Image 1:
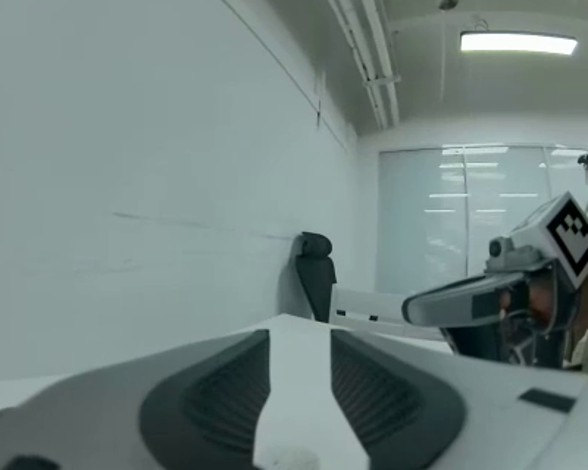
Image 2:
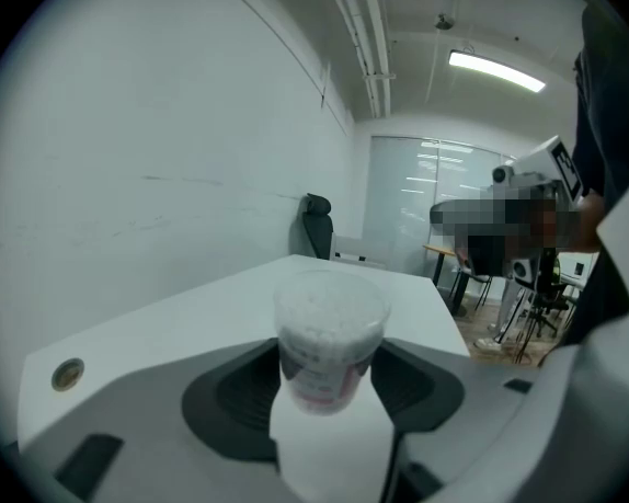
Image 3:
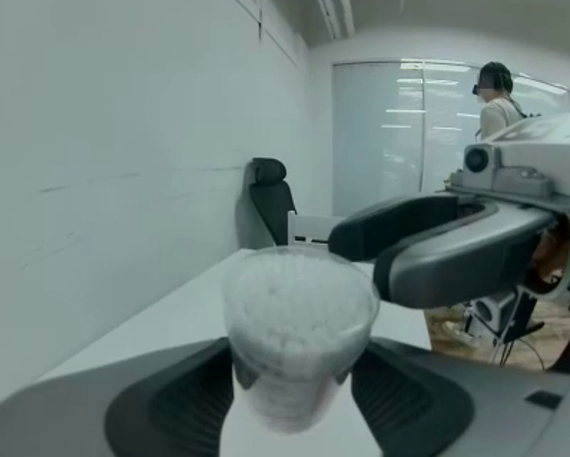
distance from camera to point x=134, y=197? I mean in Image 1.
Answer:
Around 58cm.
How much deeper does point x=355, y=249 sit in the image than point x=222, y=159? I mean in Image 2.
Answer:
by 26cm
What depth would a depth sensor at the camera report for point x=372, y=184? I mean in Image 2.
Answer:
The depth is 244cm.
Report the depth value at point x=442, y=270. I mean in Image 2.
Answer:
Roughly 205cm from the viewpoint.
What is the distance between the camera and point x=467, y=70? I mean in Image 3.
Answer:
Roughly 173cm.
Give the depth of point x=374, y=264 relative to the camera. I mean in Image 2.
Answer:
Point x=374, y=264 sits about 87cm away.
